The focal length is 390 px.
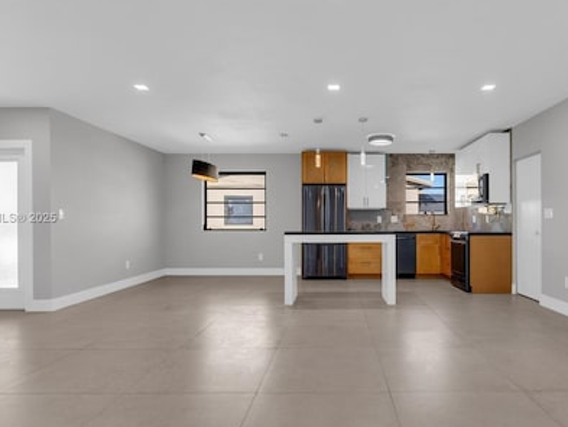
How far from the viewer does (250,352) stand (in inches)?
139

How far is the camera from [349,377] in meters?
2.83

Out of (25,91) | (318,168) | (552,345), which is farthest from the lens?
(318,168)

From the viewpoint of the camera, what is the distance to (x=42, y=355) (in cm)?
372

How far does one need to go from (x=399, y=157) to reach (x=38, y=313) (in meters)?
7.23

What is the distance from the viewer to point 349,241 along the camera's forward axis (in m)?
5.60

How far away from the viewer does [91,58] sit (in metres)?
3.93

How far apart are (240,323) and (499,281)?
14.1ft

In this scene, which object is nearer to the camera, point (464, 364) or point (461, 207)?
point (464, 364)

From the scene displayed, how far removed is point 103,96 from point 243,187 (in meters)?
4.36

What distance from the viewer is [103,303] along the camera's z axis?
6109mm

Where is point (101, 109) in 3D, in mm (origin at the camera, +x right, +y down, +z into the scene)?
(-2448, -1429, 5722)

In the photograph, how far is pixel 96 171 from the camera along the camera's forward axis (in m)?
6.71

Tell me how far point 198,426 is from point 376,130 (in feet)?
17.6

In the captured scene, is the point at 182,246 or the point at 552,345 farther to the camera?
the point at 182,246

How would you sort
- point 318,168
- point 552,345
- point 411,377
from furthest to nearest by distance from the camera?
point 318,168 > point 552,345 > point 411,377

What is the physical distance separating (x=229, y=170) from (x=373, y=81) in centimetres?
540

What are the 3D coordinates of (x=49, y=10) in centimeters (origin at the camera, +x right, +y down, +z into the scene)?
(-166, -146, 307)

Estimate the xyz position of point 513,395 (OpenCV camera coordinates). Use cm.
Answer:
(153, 121, 237)

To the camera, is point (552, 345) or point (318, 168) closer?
point (552, 345)

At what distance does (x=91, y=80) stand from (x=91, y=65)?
47cm

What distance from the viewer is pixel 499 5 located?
259 cm

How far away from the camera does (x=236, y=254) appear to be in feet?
29.6
